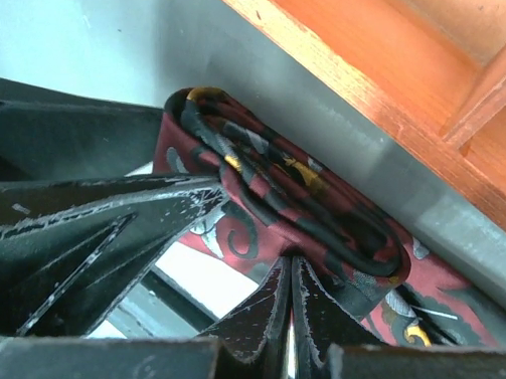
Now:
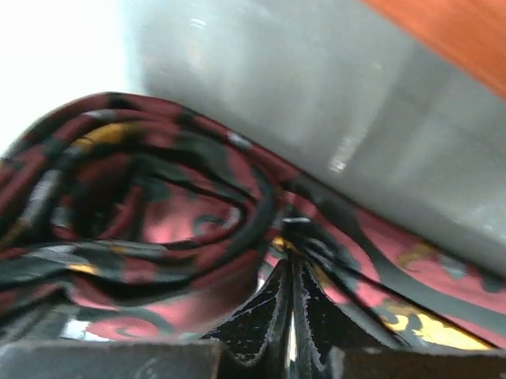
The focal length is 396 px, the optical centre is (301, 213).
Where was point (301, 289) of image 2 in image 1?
on the gripper
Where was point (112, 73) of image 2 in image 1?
hidden
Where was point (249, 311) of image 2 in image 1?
on the gripper
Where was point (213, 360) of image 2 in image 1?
on the gripper
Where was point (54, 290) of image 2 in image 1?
moved
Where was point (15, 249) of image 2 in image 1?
moved
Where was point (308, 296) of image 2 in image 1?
on the gripper
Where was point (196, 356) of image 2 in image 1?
on the gripper
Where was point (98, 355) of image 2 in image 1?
on the gripper
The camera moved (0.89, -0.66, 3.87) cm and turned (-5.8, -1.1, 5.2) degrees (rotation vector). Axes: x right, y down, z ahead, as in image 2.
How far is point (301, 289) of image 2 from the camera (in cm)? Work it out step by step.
Same point in image 1: it moves with the camera, so can't triangulate
Depth ≈ 11.0 cm
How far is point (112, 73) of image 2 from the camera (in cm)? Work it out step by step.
Same point in image 1: hidden, so can't triangulate
Depth ≈ 13.8 cm
